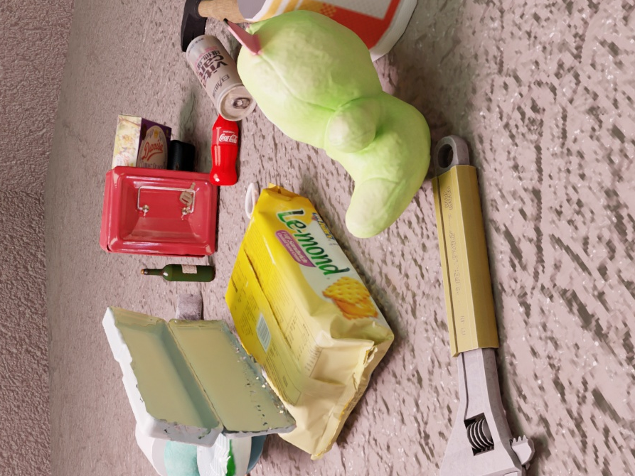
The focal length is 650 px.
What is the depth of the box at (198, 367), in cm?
59.3
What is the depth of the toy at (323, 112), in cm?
50.6
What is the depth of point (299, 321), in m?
0.60
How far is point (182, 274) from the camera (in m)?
0.92
